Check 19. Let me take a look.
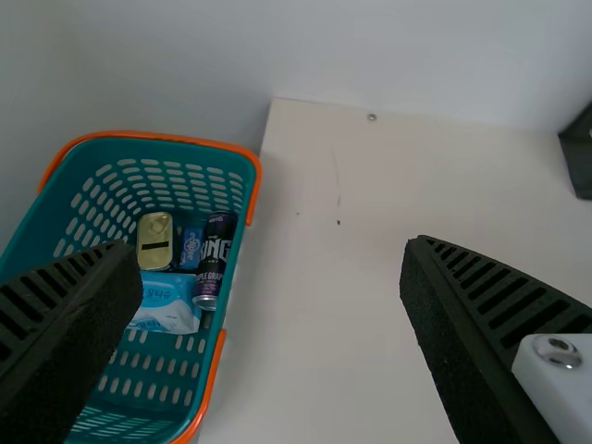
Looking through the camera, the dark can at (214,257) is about 555 mm away.
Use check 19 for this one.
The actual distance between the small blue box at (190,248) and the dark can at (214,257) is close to 71 mm.
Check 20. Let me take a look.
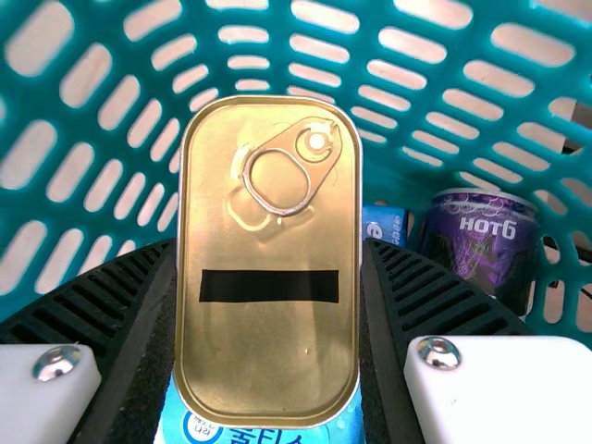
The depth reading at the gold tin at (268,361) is 112 mm.
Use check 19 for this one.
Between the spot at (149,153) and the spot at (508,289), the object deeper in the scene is the spot at (149,153).
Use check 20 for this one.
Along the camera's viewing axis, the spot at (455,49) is 126 mm out.
